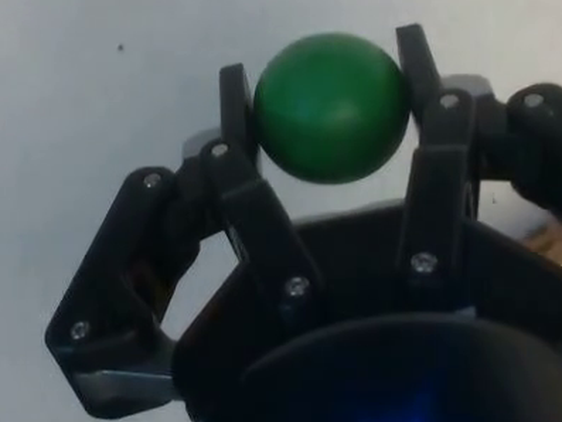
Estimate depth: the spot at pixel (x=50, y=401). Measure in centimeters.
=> Close to 56.5 cm.
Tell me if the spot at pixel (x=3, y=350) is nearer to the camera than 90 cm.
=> Yep.
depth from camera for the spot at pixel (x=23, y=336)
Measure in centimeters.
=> Maybe 53.0 cm.
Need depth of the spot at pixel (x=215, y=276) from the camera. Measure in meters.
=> 0.483 m or so.
